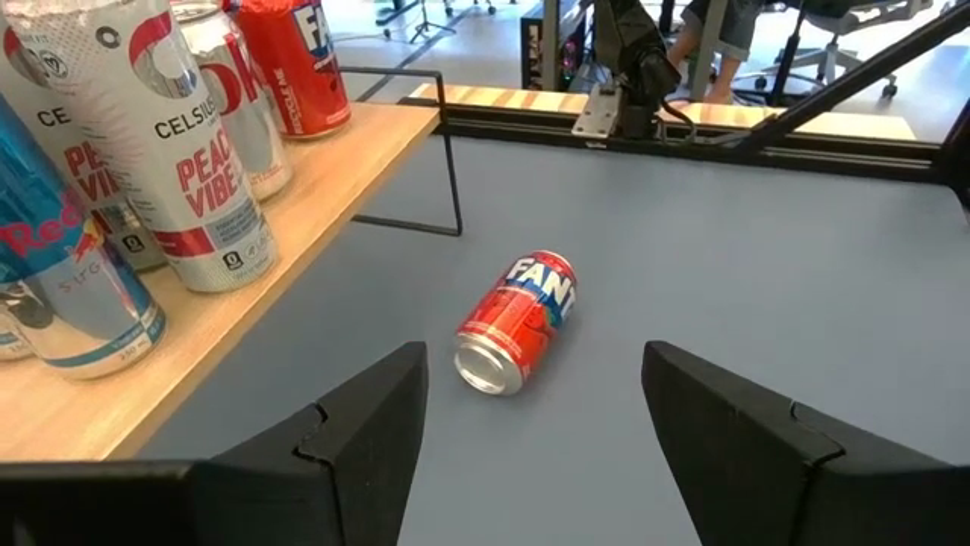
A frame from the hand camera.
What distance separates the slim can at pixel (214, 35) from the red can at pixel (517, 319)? Approx. 262 mm.
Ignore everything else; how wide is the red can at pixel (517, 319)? Approx. 59 mm.
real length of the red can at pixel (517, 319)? Approx. 129 mm.
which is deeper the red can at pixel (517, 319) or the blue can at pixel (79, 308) The red can.
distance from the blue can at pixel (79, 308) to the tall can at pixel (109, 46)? Approx. 110 mm.
